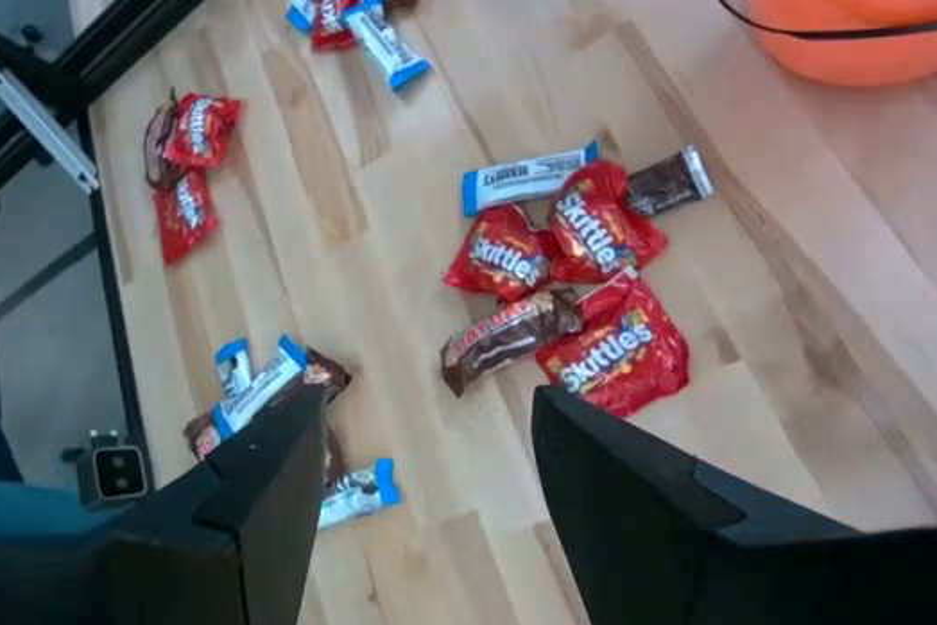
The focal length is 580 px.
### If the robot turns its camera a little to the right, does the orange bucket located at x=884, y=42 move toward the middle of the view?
yes

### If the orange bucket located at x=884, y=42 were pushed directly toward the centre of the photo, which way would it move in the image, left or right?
left

